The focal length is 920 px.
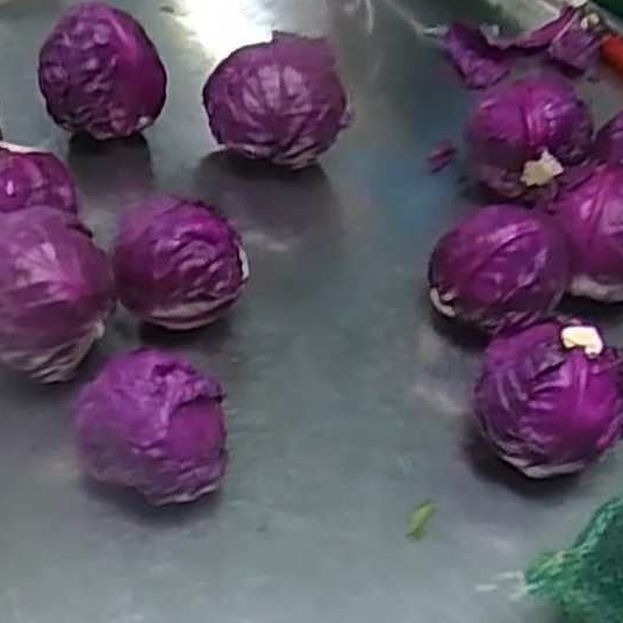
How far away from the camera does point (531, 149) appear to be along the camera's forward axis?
0.828 meters

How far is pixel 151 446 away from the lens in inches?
21.95

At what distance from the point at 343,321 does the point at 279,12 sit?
1.762ft

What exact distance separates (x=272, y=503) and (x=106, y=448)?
0.124 m

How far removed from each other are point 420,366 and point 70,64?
0.418 metres

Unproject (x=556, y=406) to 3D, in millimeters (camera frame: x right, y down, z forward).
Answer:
(160, 63, 612)

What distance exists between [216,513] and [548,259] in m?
0.320

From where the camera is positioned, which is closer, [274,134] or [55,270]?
[55,270]

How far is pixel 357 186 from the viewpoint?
3.111ft

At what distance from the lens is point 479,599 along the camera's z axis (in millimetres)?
590

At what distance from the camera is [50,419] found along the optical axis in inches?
26.21

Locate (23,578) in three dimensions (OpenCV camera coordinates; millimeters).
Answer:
(-181, 168, 562)

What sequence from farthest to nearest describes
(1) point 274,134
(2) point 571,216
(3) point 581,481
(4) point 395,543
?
(1) point 274,134
(2) point 571,216
(3) point 581,481
(4) point 395,543

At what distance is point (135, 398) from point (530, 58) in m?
0.708

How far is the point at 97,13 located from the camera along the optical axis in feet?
2.668

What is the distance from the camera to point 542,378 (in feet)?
2.006

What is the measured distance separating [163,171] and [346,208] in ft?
0.606

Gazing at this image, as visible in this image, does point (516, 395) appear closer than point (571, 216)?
Yes

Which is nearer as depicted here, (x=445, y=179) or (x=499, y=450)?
(x=499, y=450)

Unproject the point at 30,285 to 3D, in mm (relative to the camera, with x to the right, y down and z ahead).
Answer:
(-187, -18, 603)

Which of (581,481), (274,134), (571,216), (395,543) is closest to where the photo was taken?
(395,543)

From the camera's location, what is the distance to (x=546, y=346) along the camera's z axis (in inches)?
24.55

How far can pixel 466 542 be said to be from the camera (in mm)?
623
